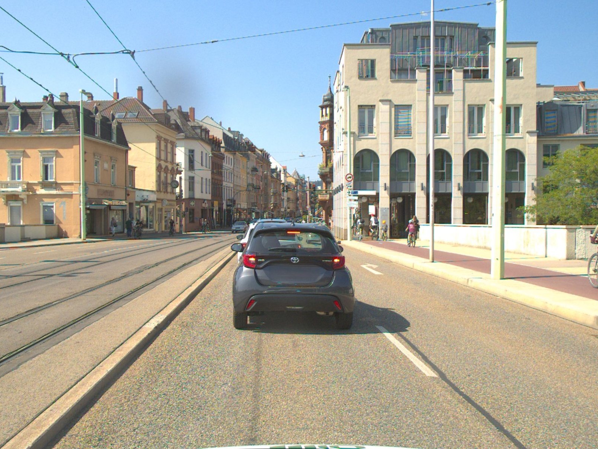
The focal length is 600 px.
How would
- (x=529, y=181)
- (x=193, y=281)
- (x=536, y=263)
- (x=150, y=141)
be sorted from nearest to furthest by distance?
1. (x=193, y=281)
2. (x=536, y=263)
3. (x=529, y=181)
4. (x=150, y=141)

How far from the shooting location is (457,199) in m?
47.5

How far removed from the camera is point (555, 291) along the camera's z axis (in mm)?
12032

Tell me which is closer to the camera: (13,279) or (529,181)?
(13,279)

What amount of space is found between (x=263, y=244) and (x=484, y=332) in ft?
11.1

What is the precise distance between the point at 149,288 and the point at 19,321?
4.25 m

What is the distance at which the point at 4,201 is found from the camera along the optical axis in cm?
4920

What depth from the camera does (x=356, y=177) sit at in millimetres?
47892

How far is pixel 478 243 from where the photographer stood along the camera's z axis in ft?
95.1

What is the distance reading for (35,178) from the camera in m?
49.2

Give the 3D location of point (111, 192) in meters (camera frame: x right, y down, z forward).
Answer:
(-17.39, -2.84, 55.74)

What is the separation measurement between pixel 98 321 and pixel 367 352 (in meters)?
3.91

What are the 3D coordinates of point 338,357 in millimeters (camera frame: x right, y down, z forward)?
(450, 1459, 6950)

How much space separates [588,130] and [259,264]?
154ft

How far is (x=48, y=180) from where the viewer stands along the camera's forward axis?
162ft

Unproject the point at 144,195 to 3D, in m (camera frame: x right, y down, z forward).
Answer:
(-16.71, -3.01, 64.71)

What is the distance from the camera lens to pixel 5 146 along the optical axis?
49.3 meters

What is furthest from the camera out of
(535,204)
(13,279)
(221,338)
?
(535,204)

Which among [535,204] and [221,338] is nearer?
[221,338]

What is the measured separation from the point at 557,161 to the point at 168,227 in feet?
152

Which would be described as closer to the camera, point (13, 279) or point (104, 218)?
point (13, 279)

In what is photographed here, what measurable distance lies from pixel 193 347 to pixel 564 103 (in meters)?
52.1

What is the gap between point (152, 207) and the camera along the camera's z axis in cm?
6817
